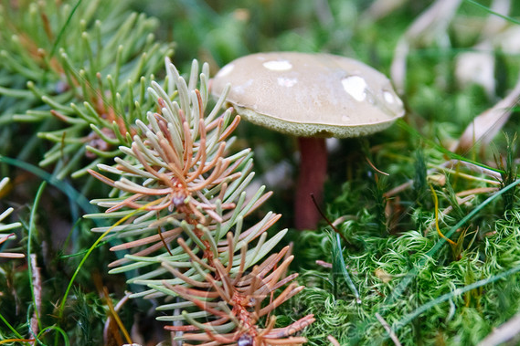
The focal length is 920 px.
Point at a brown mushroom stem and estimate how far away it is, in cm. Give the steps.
Position in the image: (310, 180)
Opposite edges: (306, 229), (314, 135)
Apparent span = sqrt((314 - 306)**2 + (229 - 135)**2) = 94 px
Actual span ~ 2.6 cm
Distance = focal length * actual span / apparent span = 920 * 2.6 / 94 = 25.4 cm
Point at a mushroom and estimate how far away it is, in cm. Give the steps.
Position in the image: (310, 107)
Opposite edges: (221, 69), (379, 130)
Apparent span = sqrt((379 - 221)**2 + (130 - 69)**2) = 169 px
Actual span ~ 4.3 cm
Distance = focal length * actual span / apparent span = 920 * 4.3 / 169 = 23.4 cm
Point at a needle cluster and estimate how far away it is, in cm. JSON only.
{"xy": [201, 230], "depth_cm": 21.8}
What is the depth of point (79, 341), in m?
0.236
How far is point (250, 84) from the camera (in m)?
0.232
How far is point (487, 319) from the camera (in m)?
0.217
